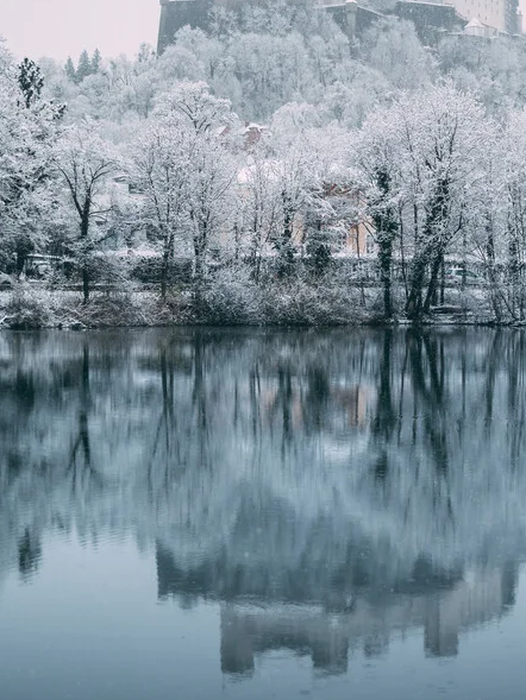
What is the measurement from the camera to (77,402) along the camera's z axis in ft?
61.0

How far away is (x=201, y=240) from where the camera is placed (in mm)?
39862

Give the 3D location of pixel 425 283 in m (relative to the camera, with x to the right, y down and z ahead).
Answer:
(6.19, -2.54, 40.59)

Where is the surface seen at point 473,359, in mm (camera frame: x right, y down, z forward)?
(5316, 244, 26989)

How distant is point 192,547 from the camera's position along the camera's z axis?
9.89 meters

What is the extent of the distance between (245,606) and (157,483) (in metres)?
4.44

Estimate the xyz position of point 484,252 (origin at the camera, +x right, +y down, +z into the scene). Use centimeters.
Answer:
(827, -363, 3945)

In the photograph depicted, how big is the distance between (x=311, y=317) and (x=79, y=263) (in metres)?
8.53

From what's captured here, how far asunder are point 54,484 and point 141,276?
28.7 m

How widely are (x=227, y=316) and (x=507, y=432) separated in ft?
75.8

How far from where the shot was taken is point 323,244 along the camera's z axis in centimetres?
4019

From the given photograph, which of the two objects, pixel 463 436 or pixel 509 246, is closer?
pixel 463 436

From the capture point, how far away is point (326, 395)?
66.0ft

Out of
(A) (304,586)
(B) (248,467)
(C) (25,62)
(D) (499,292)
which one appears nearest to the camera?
(A) (304,586)

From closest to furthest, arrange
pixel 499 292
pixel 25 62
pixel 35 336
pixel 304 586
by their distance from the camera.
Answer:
pixel 304 586 < pixel 35 336 < pixel 499 292 < pixel 25 62

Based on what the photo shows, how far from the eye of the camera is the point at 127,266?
3893cm

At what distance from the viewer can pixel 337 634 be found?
7608mm

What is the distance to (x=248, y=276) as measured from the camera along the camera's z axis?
3860 centimetres

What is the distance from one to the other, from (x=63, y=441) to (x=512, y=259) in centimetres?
2768

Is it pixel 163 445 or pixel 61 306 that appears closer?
pixel 163 445

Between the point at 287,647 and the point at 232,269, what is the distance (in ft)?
105

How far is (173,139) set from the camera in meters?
41.2

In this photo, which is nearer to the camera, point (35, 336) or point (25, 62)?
point (35, 336)
